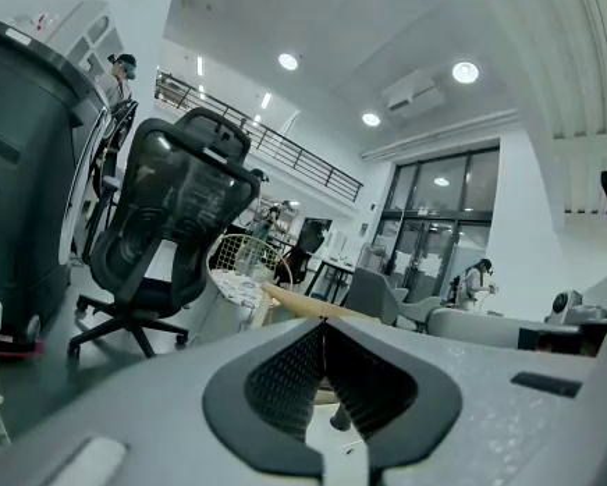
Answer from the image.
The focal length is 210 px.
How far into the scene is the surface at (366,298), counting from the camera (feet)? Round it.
4
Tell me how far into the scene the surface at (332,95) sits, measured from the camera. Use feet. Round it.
17
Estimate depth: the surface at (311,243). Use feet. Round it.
9
